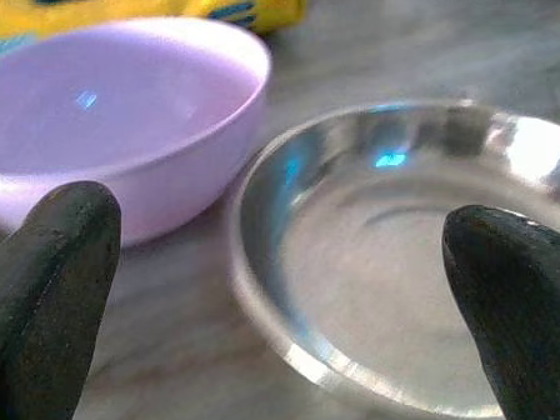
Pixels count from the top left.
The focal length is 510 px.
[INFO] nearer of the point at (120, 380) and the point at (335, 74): the point at (120, 380)
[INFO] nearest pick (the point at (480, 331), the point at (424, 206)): the point at (480, 331)
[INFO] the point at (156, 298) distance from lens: 19.4cm
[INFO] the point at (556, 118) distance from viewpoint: 27.3cm
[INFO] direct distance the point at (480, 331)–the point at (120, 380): 12.2cm
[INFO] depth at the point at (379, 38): 37.6cm
